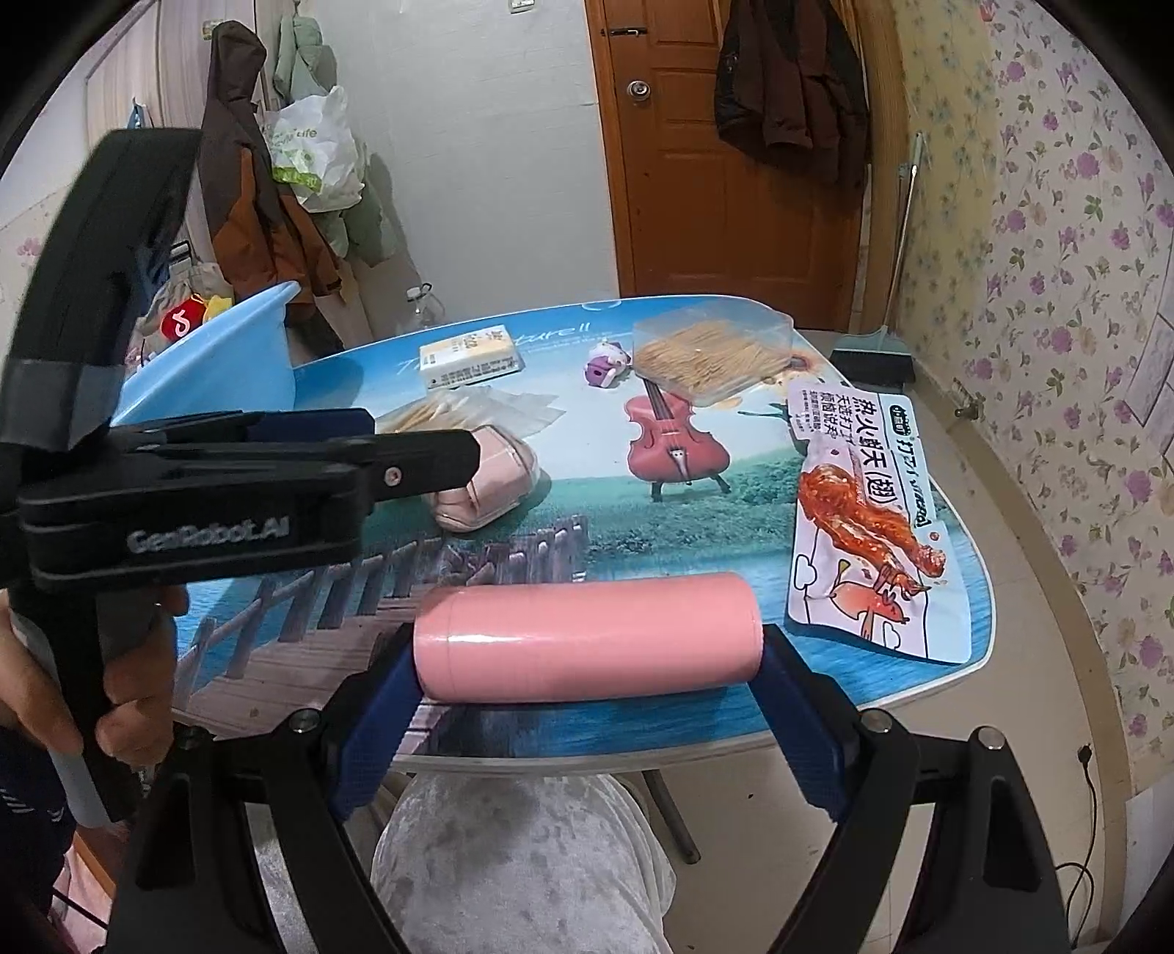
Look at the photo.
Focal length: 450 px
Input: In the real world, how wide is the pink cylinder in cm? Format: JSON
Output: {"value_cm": 3.0}
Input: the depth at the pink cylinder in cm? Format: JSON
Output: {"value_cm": 10.2}
